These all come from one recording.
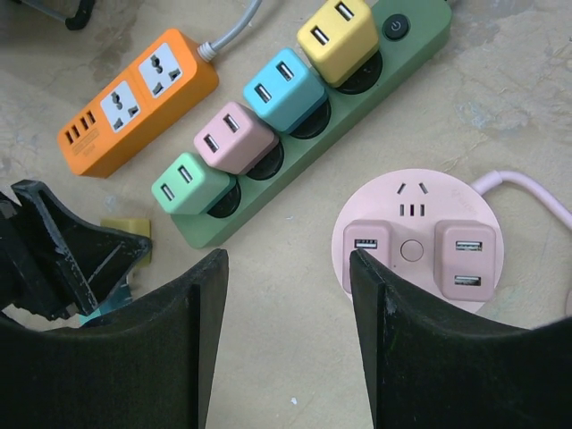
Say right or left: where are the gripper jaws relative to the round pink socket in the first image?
left
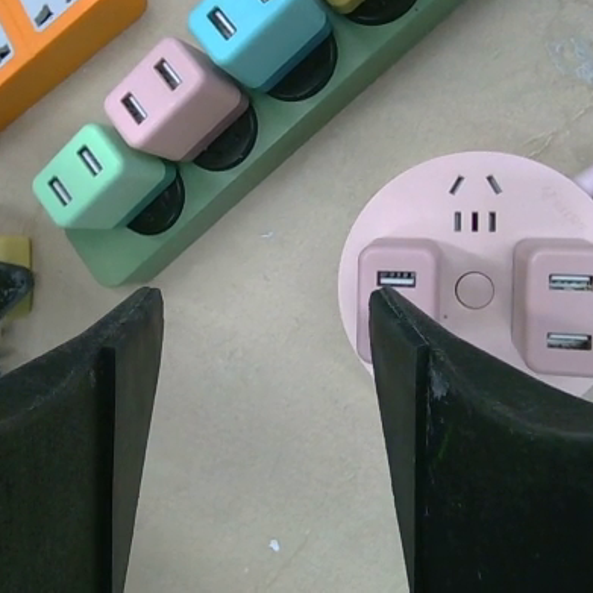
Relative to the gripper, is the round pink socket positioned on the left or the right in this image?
right
